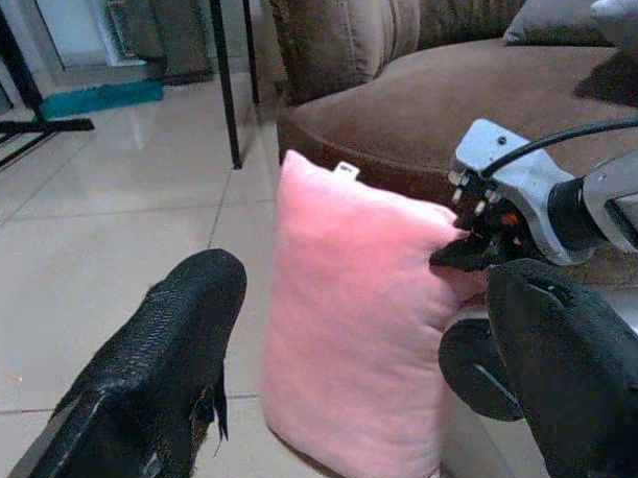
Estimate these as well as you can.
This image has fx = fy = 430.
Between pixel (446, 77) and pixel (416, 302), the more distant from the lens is pixel (446, 77).
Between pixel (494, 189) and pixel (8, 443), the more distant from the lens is pixel (8, 443).
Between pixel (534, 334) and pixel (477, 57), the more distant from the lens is pixel (477, 57).
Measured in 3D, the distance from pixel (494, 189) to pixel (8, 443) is 71.3 centimetres.
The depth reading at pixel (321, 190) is 45.0 centimetres.
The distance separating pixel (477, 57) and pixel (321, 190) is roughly 33.6 centimetres.
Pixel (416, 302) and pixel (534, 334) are 32.4 centimetres apart.
